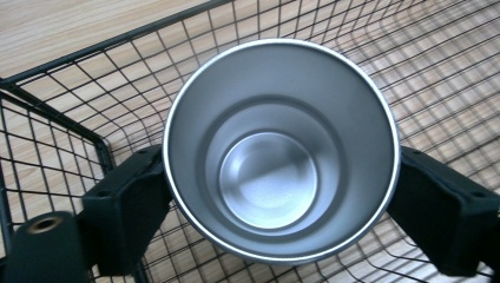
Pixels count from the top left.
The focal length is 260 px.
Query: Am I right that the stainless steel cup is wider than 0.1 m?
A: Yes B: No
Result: B
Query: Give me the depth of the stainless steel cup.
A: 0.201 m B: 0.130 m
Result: B
